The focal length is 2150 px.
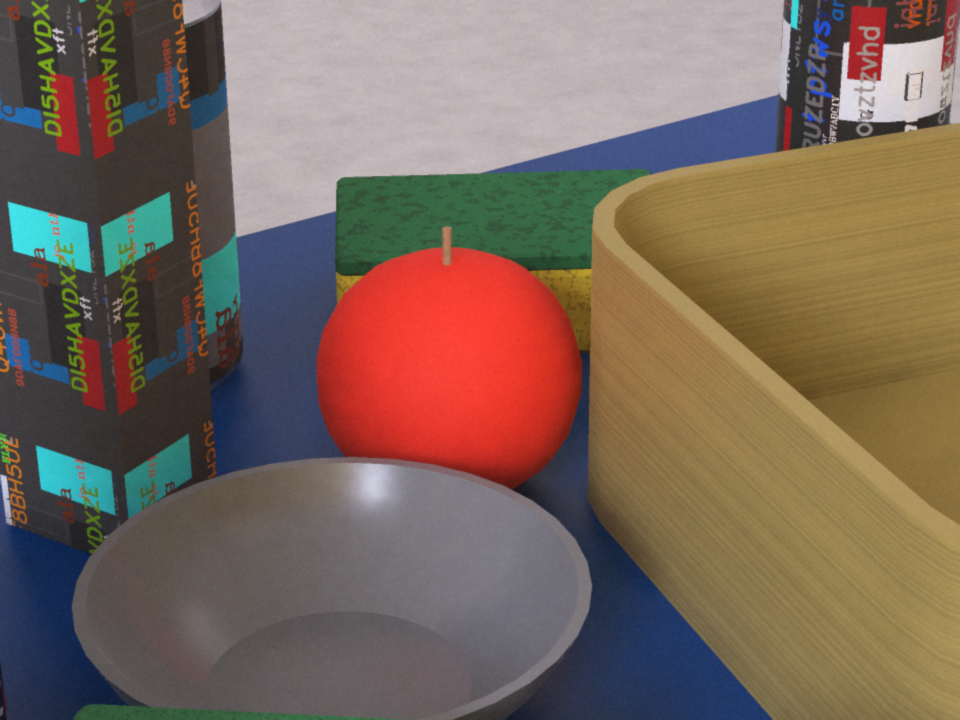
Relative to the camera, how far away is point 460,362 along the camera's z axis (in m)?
0.554

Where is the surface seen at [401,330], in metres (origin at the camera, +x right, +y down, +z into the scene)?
(-0.020, -0.008, 0.558)

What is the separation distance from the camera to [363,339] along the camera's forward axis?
563 millimetres

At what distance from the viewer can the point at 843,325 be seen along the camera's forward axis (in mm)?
634

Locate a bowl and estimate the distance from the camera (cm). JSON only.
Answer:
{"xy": [335, 594], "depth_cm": 54.2}

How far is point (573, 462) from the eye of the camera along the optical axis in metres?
0.614

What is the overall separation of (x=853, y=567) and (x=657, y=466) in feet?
0.313

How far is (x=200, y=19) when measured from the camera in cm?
60.3

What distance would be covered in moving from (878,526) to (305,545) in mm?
165

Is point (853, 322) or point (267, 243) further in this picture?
point (267, 243)

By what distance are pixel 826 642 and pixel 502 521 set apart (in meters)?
0.096

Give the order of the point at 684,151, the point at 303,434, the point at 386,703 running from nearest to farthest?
the point at 386,703 → the point at 303,434 → the point at 684,151

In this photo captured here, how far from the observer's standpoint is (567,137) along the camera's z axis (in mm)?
3151

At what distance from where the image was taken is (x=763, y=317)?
24.46 inches

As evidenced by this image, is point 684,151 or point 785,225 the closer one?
point 785,225

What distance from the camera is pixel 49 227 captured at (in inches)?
20.86

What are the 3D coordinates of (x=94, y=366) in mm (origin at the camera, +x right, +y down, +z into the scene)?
(-97, 2, 541)

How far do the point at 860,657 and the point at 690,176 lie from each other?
0.177 metres
